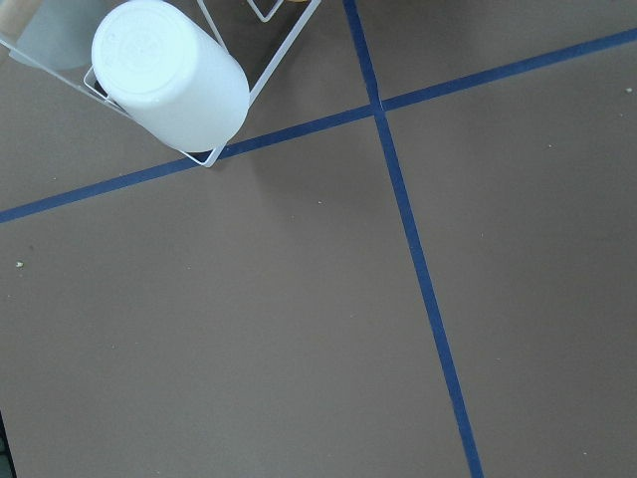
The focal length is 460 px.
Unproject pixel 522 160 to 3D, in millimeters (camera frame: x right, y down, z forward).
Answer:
(167, -67, 381)

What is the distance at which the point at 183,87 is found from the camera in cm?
24.4

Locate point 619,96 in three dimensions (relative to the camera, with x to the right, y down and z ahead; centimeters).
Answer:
(24.4, -11.8, 37.4)

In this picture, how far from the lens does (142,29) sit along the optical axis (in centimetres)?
23.8

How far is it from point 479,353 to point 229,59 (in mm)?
295

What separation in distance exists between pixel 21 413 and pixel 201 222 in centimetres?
24.1

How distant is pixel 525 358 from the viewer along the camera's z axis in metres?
0.38

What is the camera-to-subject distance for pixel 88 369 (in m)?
0.41

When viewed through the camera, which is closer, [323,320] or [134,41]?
[134,41]

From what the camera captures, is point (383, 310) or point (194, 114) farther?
point (383, 310)

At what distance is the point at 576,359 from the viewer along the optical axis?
1.238 ft

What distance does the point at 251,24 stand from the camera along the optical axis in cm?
39.9

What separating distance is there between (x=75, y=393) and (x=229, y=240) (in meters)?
0.20

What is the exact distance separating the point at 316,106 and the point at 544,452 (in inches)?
13.60

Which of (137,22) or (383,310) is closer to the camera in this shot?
(137,22)

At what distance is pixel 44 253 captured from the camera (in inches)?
16.38

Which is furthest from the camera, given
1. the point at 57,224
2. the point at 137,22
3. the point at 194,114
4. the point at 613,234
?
the point at 57,224

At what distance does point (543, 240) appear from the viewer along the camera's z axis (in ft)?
1.25

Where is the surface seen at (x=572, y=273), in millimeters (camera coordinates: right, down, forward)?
(207, 26, 378)

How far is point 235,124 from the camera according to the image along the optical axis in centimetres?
30.9

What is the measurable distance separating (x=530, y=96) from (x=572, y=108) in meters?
0.04

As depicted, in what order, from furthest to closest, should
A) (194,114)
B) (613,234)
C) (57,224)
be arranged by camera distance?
(57,224)
(613,234)
(194,114)

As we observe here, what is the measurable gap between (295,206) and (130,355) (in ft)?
0.64
